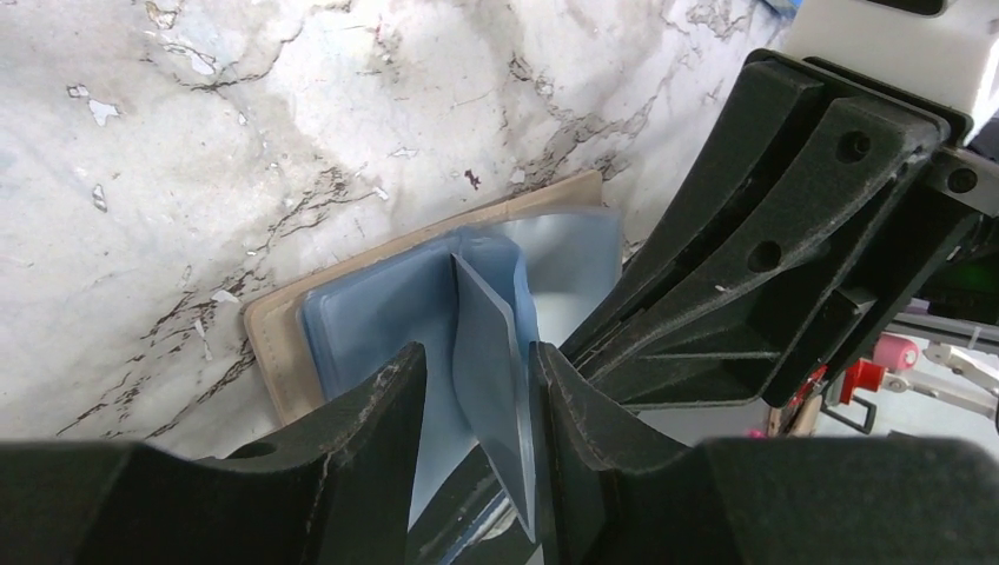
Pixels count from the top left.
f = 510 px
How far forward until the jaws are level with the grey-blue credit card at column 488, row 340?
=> 0.9 centimetres
